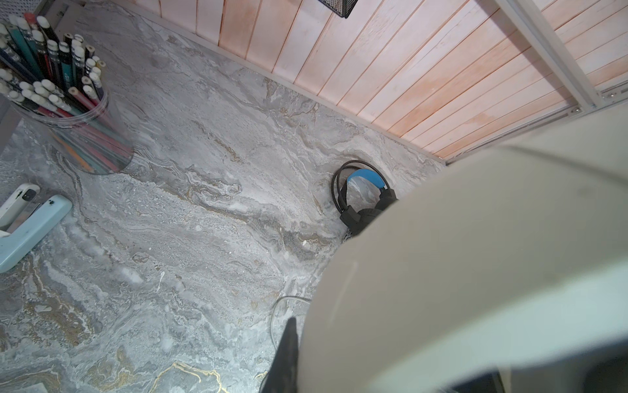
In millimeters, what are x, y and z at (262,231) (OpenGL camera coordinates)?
(-93, -55, -454)

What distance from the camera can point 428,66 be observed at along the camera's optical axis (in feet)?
1.82

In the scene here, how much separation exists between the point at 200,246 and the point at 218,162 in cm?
15.9

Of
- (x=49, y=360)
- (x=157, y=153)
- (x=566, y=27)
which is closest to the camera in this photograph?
(x=49, y=360)

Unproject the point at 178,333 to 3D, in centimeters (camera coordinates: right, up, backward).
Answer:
(-20.6, -19.5, -35.1)

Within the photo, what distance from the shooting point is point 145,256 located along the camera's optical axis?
13.98 inches

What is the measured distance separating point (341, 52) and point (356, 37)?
4.4 cm

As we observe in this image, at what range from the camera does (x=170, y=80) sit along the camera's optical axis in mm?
441

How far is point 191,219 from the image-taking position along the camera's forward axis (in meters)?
0.40

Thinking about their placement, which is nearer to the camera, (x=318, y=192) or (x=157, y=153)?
(x=157, y=153)

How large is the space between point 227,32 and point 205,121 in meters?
0.22

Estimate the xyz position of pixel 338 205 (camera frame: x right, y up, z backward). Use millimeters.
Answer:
(77, -7, -543)

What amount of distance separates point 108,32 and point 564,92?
1084 mm

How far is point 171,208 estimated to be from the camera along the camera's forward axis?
38.8 cm

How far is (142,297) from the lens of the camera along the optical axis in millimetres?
341

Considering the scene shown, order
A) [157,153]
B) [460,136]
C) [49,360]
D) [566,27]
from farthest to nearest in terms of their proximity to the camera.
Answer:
[460,136] > [566,27] > [157,153] > [49,360]

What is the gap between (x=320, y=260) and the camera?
1.644ft

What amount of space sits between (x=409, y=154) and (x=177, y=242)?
0.73m

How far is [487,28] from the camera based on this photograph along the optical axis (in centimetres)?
47.2

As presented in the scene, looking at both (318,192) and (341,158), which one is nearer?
(318,192)

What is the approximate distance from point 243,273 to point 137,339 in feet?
0.56

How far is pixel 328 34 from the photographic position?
1.637 ft

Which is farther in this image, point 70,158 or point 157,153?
point 157,153
